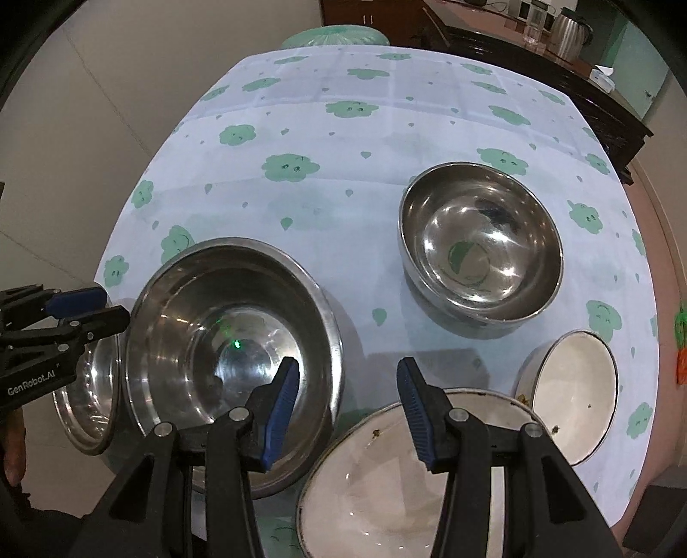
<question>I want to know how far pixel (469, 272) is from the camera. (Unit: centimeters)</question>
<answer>17.7 cm.</answer>
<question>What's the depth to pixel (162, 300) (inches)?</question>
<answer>6.9 in.</answer>
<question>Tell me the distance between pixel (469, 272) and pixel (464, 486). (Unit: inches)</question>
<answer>6.2 in.</answer>
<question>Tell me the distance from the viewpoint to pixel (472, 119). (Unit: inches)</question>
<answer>10.5 in.</answer>
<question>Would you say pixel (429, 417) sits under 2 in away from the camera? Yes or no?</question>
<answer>No.</answer>
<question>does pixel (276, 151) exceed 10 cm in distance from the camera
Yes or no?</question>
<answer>Yes.</answer>
